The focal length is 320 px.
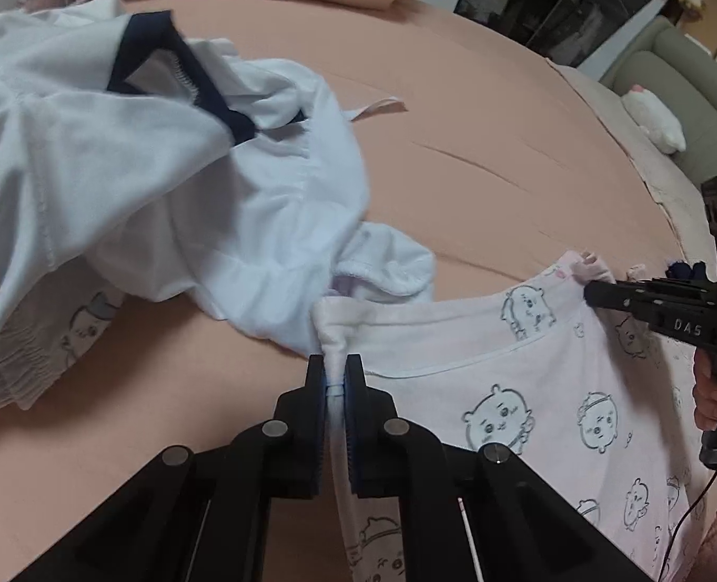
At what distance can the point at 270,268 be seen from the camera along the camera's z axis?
12.0 cm

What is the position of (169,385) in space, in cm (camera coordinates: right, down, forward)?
(-7.1, 3.7, 10.5)

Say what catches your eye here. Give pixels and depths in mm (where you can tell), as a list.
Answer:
- navy collar [132,51]
- pale pink garment [522,379]: 146 mm
- peach bed sheet [471,131]: 258 mm

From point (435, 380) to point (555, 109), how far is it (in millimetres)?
562

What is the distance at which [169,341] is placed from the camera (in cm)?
11.2

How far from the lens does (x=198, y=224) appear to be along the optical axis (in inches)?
4.23

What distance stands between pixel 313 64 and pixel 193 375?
283 mm

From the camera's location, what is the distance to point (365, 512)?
99 millimetres

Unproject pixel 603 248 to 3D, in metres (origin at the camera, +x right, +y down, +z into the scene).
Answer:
(0.237, -0.038, 0.245)

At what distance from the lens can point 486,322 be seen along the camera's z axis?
0.154 meters

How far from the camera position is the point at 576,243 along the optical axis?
22.8 cm

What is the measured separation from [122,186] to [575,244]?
0.293 m

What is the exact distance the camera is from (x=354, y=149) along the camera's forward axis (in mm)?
176

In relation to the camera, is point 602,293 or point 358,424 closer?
point 358,424

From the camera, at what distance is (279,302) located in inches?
4.59

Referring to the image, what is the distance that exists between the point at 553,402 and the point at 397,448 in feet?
0.406

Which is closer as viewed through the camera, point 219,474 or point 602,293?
point 219,474

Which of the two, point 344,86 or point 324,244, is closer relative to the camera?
point 324,244
